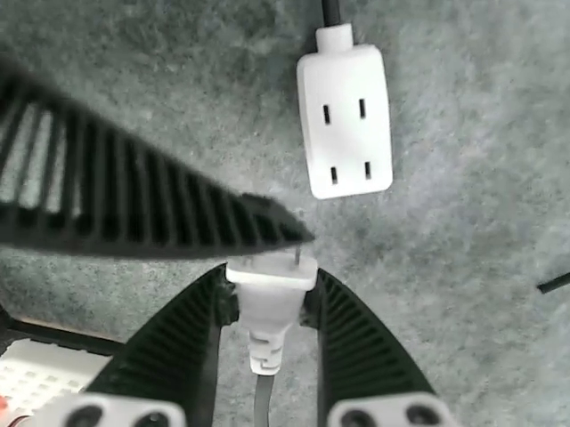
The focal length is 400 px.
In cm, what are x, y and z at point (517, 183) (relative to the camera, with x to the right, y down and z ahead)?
(9.0, -1.2, 16.2)

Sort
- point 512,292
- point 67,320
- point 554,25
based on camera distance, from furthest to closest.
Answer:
point 67,320 → point 512,292 → point 554,25

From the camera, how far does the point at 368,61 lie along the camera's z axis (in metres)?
0.129

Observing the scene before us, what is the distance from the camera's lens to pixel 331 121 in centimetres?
13.6

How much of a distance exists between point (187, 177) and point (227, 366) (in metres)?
0.172

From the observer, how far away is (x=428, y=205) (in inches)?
6.65

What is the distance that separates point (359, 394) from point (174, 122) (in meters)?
0.121

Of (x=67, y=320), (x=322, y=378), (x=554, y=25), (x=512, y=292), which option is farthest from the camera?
(x=67, y=320)

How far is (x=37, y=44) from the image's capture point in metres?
0.146

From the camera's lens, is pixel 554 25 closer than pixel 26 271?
Yes

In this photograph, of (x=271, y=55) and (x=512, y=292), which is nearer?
(x=271, y=55)

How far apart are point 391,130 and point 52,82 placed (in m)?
0.131

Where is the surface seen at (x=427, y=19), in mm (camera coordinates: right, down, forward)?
(46, -67, 137)

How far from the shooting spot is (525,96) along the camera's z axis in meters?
0.147

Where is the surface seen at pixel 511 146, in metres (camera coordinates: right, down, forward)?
(0.084, -0.026, 0.155)

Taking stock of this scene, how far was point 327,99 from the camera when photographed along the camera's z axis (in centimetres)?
13.3

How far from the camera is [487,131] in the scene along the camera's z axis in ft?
0.503

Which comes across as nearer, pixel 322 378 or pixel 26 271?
pixel 322 378

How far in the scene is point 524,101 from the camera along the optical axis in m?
0.148

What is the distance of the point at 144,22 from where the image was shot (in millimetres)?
141

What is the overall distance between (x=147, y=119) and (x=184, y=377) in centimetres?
10.7

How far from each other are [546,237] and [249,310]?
13.4 cm

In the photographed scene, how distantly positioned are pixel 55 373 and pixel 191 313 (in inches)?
5.80
